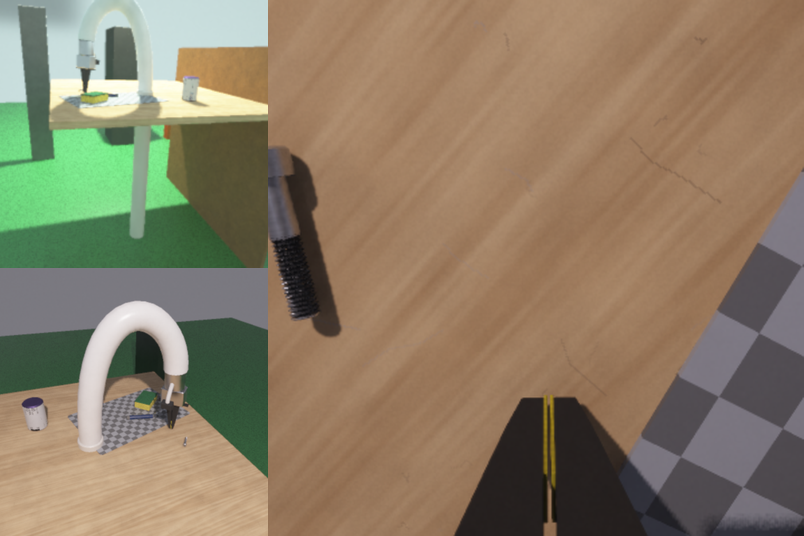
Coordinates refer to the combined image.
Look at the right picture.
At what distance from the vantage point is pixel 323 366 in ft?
0.502

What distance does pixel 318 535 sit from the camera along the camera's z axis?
0.166 metres

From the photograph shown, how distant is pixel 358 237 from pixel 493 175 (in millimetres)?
42

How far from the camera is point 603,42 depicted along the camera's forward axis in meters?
0.128

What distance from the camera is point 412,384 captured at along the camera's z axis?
0.502 feet

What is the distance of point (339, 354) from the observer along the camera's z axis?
0.152 m

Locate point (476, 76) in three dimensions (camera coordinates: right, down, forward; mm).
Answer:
(-16, -51, 132)

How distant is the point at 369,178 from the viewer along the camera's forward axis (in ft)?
0.459

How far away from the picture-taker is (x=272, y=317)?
0.150 meters

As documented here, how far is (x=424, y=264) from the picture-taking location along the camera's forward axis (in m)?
0.144

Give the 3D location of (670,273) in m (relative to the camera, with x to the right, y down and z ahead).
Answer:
(0.039, 0.001, 0.141)

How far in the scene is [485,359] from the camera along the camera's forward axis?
0.150m

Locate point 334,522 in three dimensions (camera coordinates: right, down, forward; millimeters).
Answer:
(-64, 80, 165)
